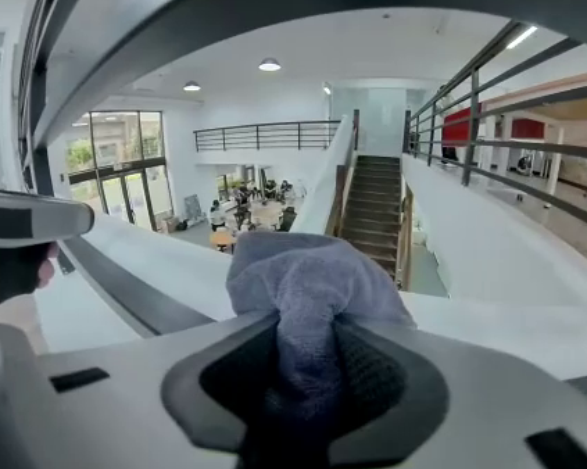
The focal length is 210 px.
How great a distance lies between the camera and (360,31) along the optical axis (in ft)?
13.022

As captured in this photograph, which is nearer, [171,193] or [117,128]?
[117,128]

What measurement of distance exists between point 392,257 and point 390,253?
9.7 centimetres

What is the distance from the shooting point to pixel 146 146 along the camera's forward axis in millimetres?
6276

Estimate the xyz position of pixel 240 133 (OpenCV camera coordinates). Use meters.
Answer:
(-1.933, -3.577, 6.901)

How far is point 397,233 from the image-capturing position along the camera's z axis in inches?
154.62

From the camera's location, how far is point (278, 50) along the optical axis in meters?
4.956

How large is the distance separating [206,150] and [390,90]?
7.287 meters

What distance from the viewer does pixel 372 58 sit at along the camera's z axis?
4.308m

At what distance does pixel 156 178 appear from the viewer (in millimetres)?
6894

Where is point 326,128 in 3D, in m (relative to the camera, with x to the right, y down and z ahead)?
(1.010, -3.247, 5.860)

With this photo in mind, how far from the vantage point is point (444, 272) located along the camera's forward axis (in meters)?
4.443

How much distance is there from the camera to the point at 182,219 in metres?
7.848

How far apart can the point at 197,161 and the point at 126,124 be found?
120.22 inches

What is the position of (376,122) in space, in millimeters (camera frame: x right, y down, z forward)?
(2900, -3860, 6339)

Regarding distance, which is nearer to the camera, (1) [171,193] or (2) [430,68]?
(2) [430,68]

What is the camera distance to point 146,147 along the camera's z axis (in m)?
6.285

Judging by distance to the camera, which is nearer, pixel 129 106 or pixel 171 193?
pixel 129 106

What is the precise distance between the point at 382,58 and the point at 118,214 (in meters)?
9.390

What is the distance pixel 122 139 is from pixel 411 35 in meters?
9.288

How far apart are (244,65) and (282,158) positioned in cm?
342.3
